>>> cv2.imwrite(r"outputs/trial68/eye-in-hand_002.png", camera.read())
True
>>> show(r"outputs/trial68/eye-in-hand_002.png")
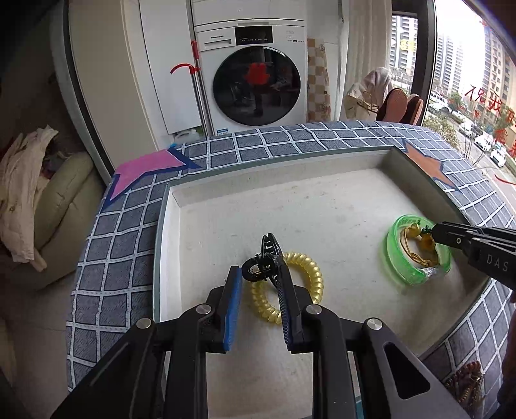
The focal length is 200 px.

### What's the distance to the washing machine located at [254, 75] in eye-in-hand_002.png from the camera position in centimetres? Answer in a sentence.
The camera is 86.3 cm from the washing machine located at [254, 75] in eye-in-hand_002.png.

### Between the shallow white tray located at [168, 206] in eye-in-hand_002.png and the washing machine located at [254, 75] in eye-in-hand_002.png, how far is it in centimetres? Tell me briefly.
Somewhere around 103.9 cm.

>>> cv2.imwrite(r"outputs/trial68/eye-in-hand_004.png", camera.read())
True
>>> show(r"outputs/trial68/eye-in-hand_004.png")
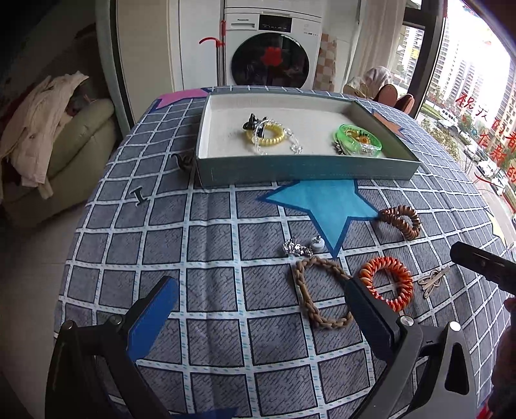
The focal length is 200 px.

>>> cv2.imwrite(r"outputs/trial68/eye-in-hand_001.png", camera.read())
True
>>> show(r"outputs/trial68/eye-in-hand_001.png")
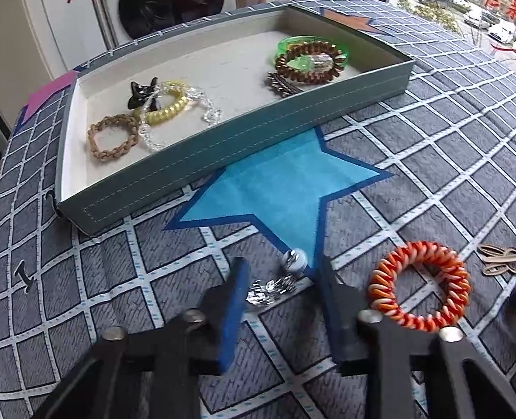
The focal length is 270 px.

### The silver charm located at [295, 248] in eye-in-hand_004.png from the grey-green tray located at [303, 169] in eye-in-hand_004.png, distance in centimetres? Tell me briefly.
Just about 9.1 cm.

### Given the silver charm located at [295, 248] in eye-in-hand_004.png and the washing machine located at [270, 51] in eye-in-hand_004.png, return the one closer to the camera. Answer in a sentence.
The nearer one is the silver charm.

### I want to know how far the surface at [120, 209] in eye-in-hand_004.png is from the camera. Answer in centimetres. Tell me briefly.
18.2 cm or so.

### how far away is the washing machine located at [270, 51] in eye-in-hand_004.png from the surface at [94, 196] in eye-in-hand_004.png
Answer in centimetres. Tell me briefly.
Approximately 114.2 cm.

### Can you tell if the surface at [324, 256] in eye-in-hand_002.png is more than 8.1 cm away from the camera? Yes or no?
yes

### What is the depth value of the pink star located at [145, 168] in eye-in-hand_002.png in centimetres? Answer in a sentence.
The camera is 28.3 cm from the pink star located at [145, 168] in eye-in-hand_002.png.

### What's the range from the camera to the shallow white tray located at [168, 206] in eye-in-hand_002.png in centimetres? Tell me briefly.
Somewhere near 17.4 cm.

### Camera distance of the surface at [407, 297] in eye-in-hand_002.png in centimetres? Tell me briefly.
12.2 cm, roughly.

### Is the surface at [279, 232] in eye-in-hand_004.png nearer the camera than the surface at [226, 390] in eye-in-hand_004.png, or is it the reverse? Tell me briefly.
The surface at [226, 390] in eye-in-hand_004.png, I think.

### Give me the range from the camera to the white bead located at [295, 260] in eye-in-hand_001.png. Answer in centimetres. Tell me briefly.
14.9 cm from the camera.

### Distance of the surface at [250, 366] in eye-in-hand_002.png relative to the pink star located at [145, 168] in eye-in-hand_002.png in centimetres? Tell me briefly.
Looks like 31.5 cm.

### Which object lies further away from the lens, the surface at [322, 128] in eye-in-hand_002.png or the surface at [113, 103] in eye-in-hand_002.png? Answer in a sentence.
I'd go with the surface at [113, 103] in eye-in-hand_002.png.

